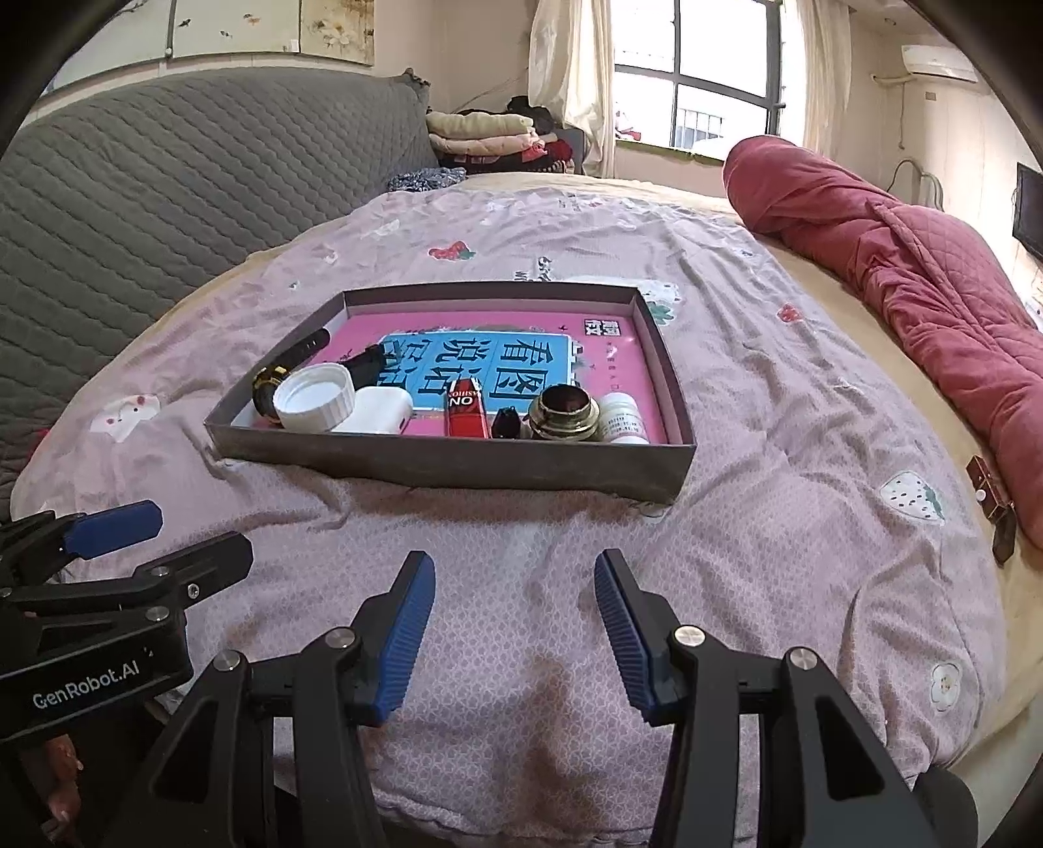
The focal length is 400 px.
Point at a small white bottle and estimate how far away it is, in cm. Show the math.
Pixel: (620, 425)
Edges: (599, 417), (641, 418)
Size in the image = √((641 - 599)² + (418 - 417)²) = 42 px
True size ≈ 2.2 cm
Distance from the camera = focal length · true size / size in the image = 400 · 2.2 / 42 = 21.0 cm
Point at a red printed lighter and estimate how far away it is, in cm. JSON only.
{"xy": [465, 410], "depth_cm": 23.4}
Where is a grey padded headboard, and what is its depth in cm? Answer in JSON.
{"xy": [251, 163], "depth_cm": 58.7}
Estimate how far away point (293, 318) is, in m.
0.386
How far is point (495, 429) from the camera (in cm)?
19.8
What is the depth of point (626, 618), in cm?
8.6
